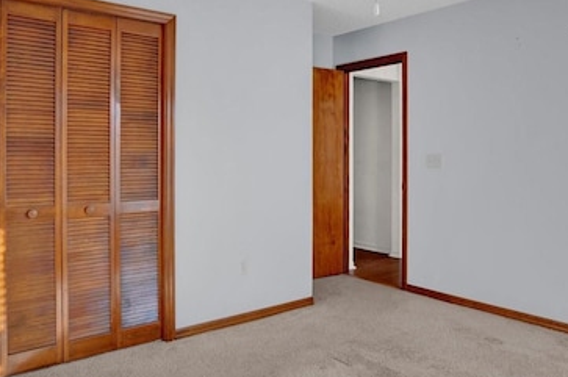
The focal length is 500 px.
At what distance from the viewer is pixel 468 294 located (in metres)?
4.20

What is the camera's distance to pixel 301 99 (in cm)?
411

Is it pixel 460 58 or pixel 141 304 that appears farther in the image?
pixel 460 58

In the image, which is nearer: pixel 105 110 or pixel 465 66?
pixel 105 110

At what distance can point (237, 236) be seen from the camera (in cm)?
378

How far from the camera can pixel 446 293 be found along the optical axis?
14.3 ft

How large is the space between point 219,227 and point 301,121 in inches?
44.4

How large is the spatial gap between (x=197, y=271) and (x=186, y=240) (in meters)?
0.24

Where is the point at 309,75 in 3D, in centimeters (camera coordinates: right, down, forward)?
(21, -95, 414)

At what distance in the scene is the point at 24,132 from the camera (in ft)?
9.51

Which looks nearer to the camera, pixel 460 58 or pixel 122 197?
pixel 122 197

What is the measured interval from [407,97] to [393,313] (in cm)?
195

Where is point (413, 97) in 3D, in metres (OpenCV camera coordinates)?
(1.21, -0.85, 4.56)

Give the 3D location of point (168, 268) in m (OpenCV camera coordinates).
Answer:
(-0.77, 0.53, 3.43)

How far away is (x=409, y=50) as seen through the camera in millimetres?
4574

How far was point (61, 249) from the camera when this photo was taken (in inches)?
120

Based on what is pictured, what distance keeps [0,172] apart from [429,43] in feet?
11.5

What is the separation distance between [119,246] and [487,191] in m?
2.83

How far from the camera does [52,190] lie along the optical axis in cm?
301

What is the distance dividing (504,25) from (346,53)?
1.75 metres

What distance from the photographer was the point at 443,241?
437cm
